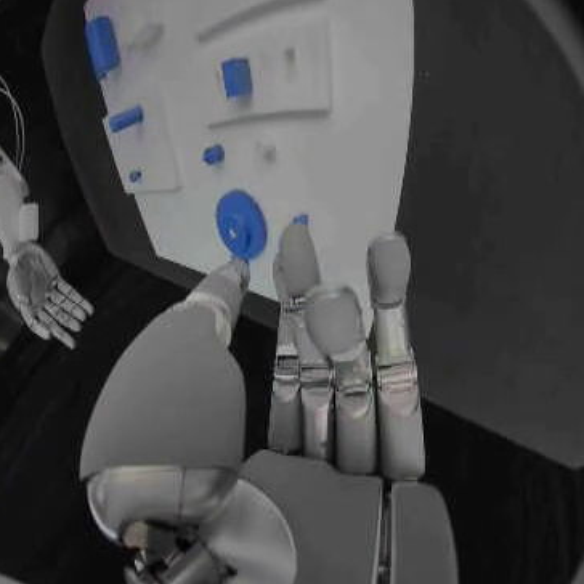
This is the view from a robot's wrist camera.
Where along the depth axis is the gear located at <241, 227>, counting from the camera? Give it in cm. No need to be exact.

Roughly 20 centimeters.

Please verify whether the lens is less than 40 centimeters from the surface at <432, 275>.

Yes.

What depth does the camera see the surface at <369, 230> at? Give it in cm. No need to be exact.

Roughly 17 centimeters.

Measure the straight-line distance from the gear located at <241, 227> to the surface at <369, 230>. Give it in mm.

Roughly 116 millimeters.

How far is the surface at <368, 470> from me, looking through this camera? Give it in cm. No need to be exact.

Roughly 7 centimeters.

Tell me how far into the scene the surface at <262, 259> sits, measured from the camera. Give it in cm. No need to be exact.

Roughly 24 centimeters.

